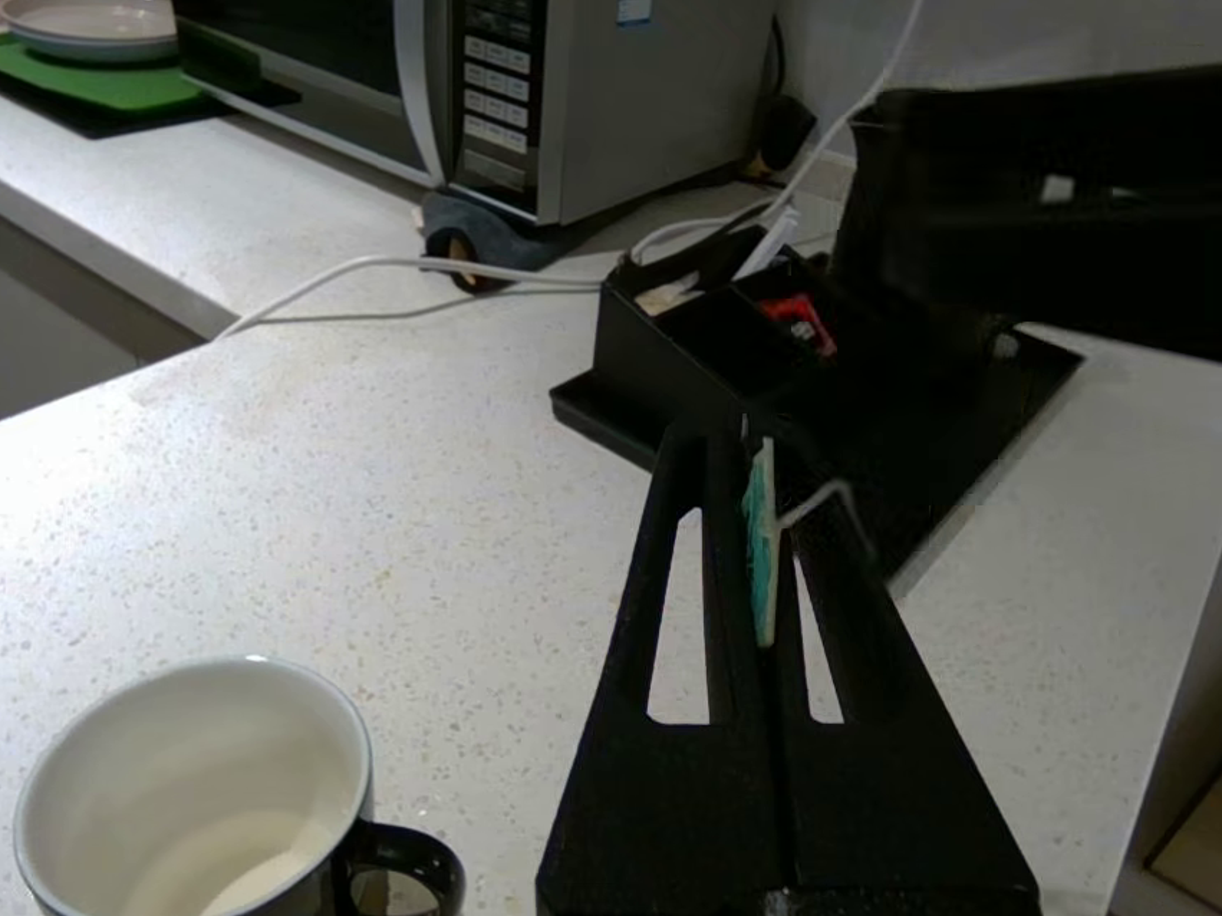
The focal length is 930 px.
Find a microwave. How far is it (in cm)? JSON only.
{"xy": [534, 81], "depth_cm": 67.6}
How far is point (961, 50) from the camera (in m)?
0.841
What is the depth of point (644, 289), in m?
0.555
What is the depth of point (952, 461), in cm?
57.3
